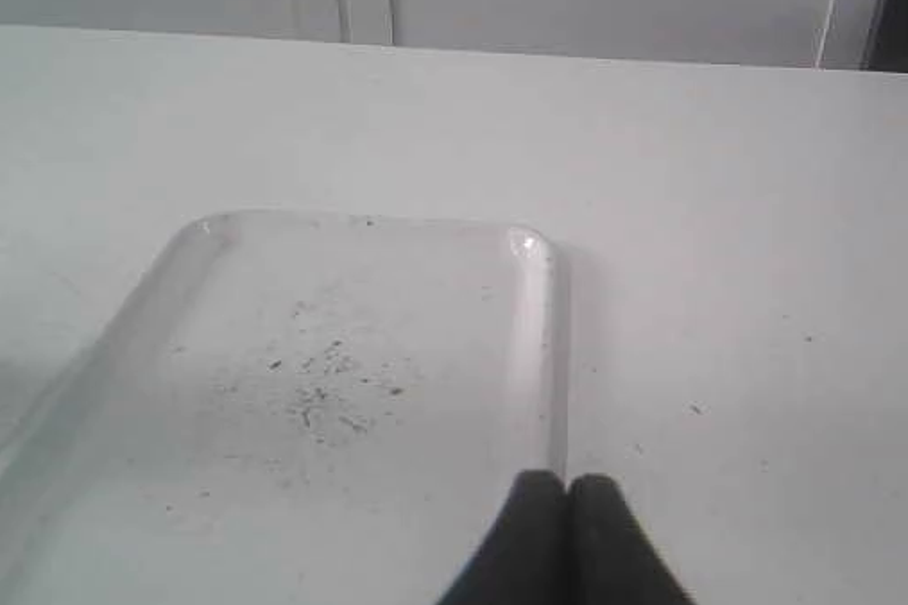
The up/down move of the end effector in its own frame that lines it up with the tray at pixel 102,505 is 107mm down.
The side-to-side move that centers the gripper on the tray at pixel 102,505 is 163mm to the left.
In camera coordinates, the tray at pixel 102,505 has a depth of 319mm.
